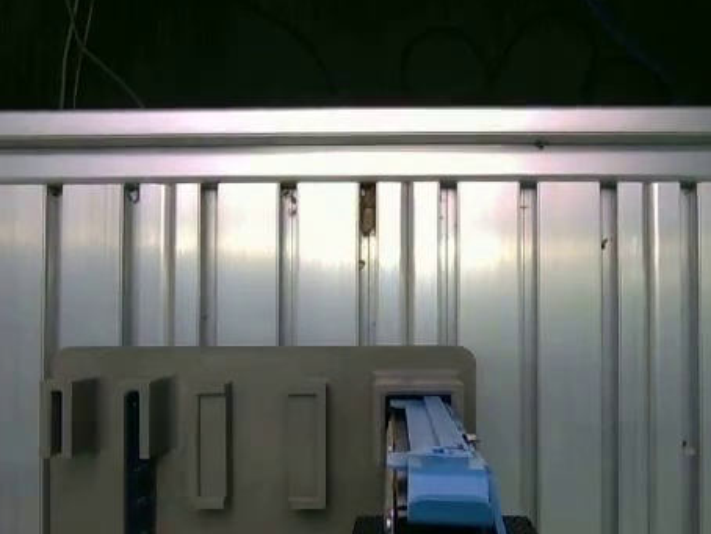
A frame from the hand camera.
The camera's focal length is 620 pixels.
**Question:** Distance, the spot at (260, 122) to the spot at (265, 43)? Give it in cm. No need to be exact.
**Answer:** Roughly 95 cm

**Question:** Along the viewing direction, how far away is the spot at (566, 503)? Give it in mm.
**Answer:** Roughly 291 mm

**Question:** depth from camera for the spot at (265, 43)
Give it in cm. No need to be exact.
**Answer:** Roughly 120 cm

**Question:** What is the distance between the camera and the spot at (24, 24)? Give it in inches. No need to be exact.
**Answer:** Roughly 49 in

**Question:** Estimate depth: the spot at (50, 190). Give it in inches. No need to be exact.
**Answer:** Roughly 13 in

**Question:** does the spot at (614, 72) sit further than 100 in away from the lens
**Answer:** Nope

